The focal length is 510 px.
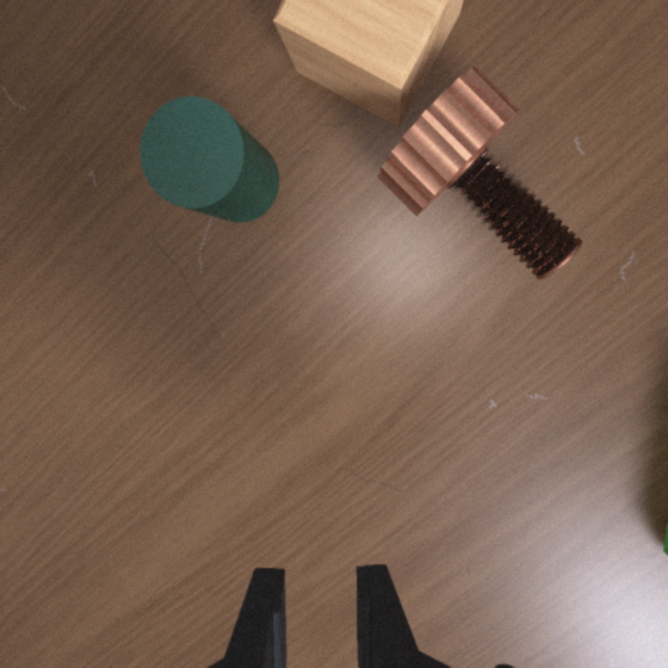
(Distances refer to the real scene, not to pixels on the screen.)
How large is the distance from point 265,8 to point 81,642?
241mm

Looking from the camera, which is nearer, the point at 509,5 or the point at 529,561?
the point at 509,5

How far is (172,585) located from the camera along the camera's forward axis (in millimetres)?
192

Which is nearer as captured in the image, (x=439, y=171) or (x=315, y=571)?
(x=439, y=171)

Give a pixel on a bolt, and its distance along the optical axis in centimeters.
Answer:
(452,147), 12.5 centimeters

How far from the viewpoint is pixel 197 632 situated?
0.633 ft

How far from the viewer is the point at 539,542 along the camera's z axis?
0.17m

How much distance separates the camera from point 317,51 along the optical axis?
132 millimetres

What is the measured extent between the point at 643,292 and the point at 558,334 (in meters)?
0.03

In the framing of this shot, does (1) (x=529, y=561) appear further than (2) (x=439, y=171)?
Yes

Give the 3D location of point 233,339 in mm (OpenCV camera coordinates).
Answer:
(-35, 2, 177)

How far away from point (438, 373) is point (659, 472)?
79 mm

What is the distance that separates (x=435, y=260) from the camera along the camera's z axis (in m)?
0.17

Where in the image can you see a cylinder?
(208,161)

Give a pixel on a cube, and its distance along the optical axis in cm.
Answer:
[367,47], 12.5 cm

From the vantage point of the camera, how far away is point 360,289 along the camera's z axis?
0.17 meters

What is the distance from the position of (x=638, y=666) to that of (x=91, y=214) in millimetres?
247

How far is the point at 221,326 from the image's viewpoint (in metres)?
0.18

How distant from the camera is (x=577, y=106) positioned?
0.508 feet

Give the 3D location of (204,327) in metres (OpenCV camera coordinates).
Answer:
(-0.045, -0.002, 0.177)
